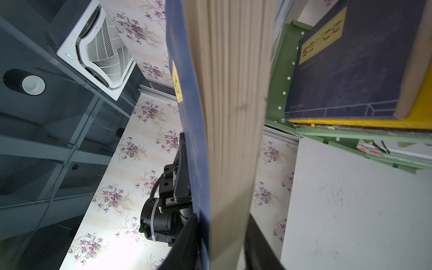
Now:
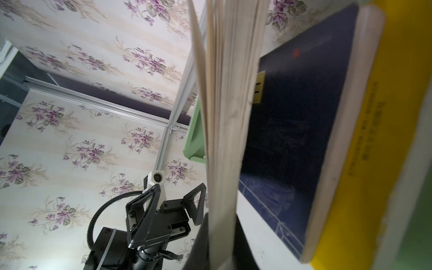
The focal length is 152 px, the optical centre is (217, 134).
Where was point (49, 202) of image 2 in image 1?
[146, 173]
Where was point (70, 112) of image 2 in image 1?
[161, 109]
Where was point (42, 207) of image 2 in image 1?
[142, 176]
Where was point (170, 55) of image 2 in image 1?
hidden
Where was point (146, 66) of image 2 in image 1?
hidden
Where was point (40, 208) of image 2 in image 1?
[141, 177]
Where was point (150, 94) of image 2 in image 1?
hidden
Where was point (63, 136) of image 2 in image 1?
[156, 126]
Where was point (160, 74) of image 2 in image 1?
hidden
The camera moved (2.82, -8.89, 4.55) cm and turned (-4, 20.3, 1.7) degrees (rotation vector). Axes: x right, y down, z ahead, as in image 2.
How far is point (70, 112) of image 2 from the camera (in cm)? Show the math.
Match in image 1: (161, 109)
Lens distortion: small
Without the rotation = (161, 109) rotated by (4, -20.3, -1.7) degrees = (84, 94)
Disparity in y = 94 - 112 = -18 px
Pixels from centre = 94 - 134 = -40 px
Depth = (focal length × move down - pixels from centre × move ahead) / disparity = (152 × (-8.89) - (-40) × 4.55) / (-18) = (-1351.28 - (-182)) / (-18) = -1169.28 / (-18) = 65.0 cm
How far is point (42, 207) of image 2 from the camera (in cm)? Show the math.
Match in image 1: (142, 176)
Lens distortion: small, but non-square pixels can throw off triangulation
Depth by eye ≈ 57.4 cm
